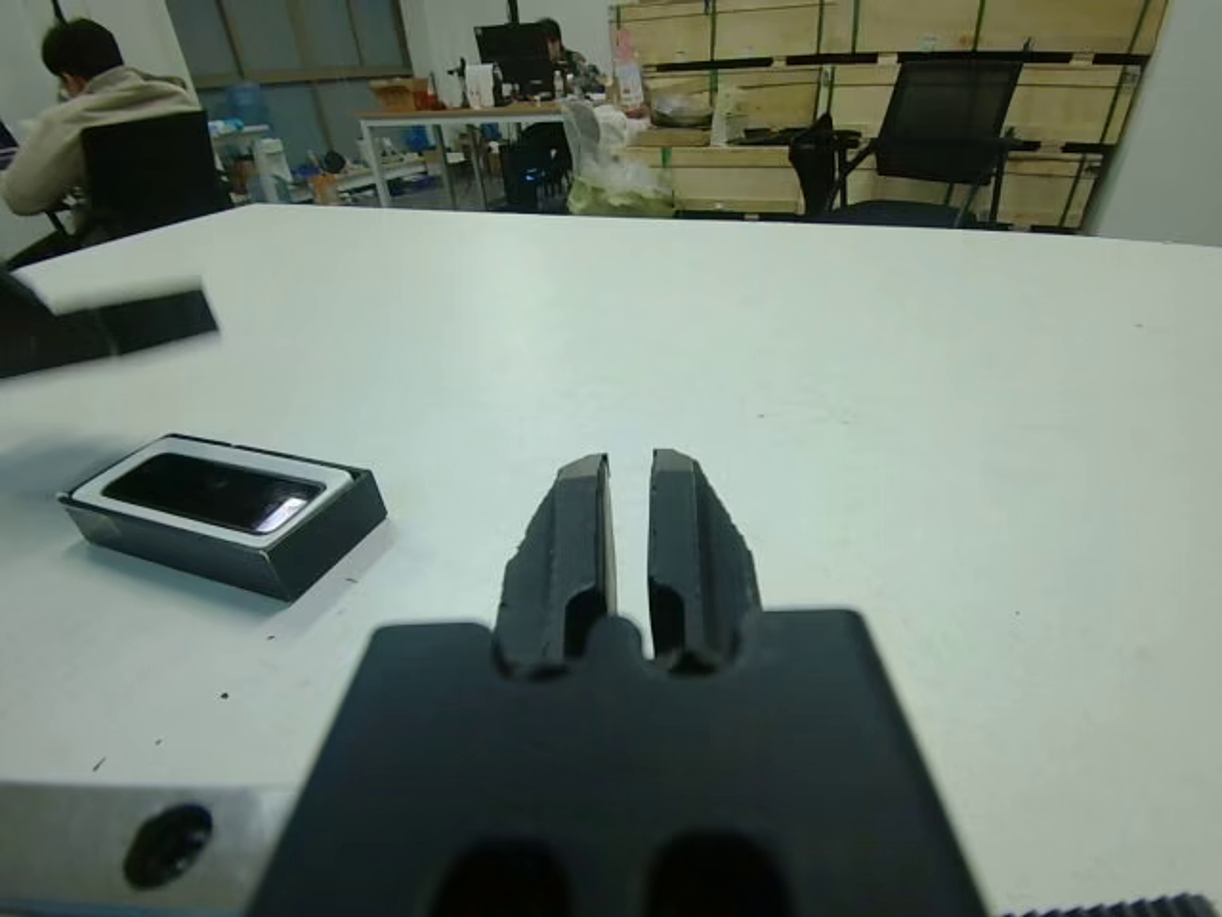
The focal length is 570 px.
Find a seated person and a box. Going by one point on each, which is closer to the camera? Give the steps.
Seated person: at (98, 98), depth ≈ 160.4 cm
Box: at (287, 556), depth ≈ 18.1 cm
Comparison: 18.1 < 160.4
Answer: box
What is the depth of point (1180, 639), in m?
0.157
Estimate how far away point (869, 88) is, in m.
2.261
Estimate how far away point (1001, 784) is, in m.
0.129
